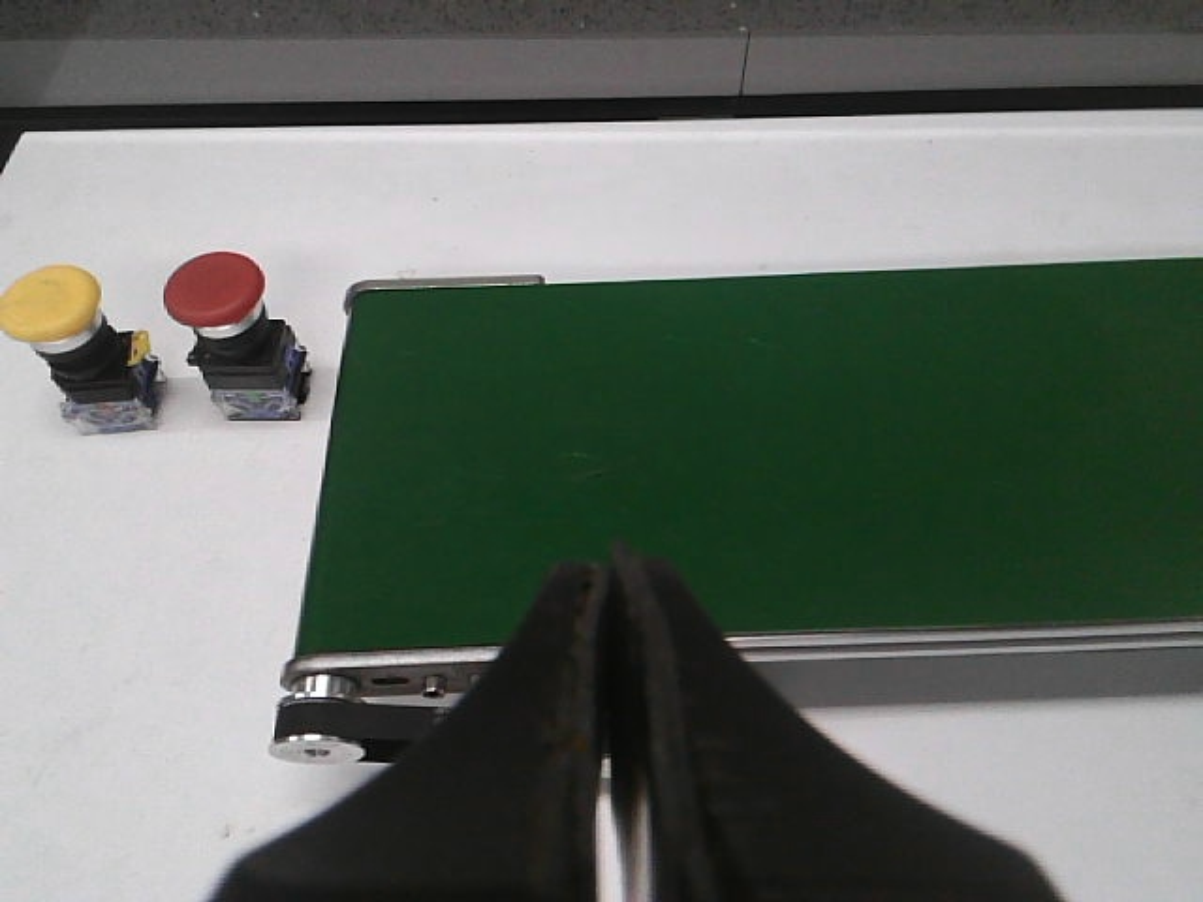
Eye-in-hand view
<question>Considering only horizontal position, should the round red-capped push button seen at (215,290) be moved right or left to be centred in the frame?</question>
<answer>right</answer>
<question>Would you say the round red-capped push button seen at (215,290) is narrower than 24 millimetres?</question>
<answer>nope</answer>
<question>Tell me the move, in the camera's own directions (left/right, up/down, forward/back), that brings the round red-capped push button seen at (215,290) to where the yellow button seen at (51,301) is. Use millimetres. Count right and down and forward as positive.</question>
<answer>[-62, 5, -2]</answer>
